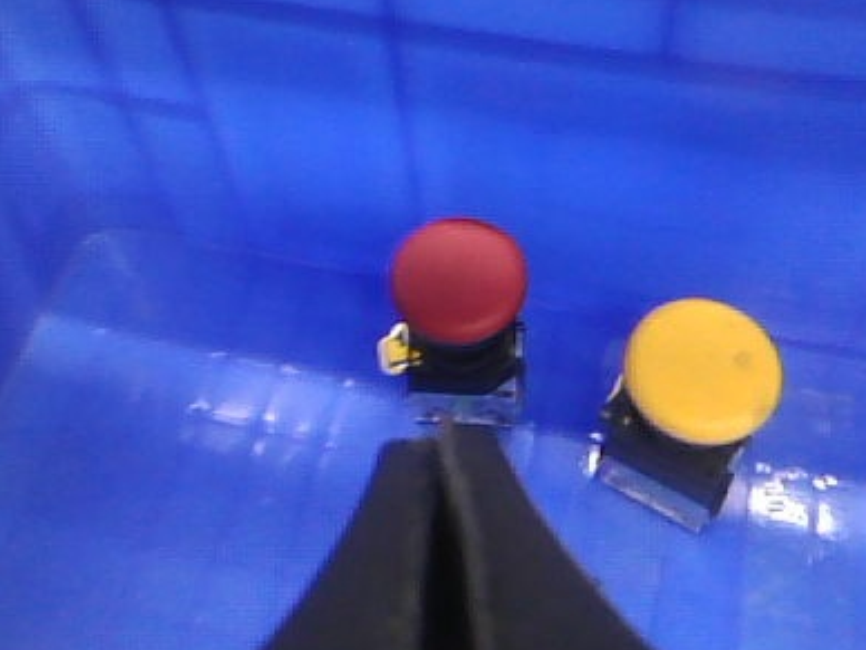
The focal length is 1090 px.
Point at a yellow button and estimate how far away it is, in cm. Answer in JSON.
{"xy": [701, 365], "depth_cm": 26.8}
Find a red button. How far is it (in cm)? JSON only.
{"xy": [458, 273], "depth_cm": 29.1}
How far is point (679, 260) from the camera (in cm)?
32.3
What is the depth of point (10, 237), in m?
0.352
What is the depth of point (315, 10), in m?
0.275
